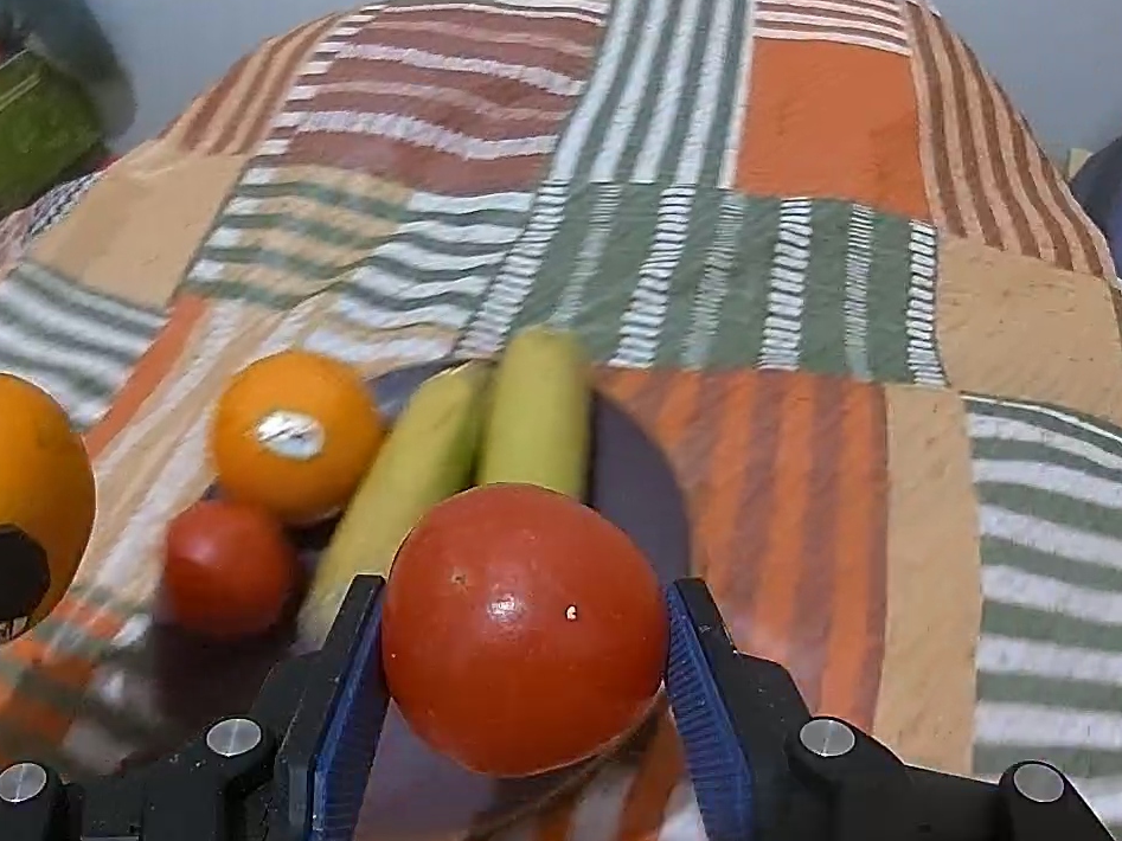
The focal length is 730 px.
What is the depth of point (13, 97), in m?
1.138
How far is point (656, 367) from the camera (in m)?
0.320
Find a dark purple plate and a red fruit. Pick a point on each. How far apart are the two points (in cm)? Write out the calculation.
Dark purple plate: at (422, 798), depth ~ 18.4 cm
Red fruit: at (520, 628), depth ~ 9.4 cm
Gap in the image plane ~ 8.3 cm
Depth gap = 18.4 - 9.4 = 9.0 cm
Distance = sqrt(gap in the image plane**2 + depth gap**2) = sqrt(8.3**2 + 9.0**2) = 12.2 cm
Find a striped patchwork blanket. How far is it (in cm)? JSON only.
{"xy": [816, 254], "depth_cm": 34.0}
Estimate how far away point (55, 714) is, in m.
0.221
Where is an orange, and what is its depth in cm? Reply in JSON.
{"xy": [296, 424], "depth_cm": 24.0}
